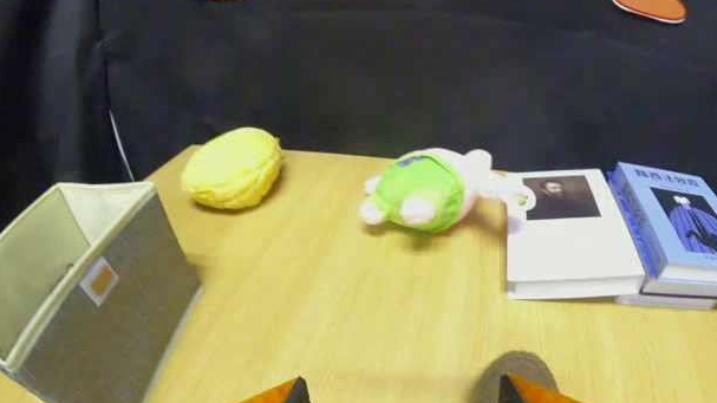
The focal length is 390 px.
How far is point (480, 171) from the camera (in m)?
0.49
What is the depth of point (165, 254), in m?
0.36
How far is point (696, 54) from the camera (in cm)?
49.9
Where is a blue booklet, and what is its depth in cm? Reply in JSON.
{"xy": [696, 248], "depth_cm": 35.4}
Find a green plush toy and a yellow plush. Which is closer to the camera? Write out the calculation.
Green plush toy: pixel (434, 183), depth ≈ 46.4 cm
Yellow plush: pixel (229, 175), depth ≈ 53.0 cm
Comparison: 46.4 < 53.0
Closer to the camera: green plush toy
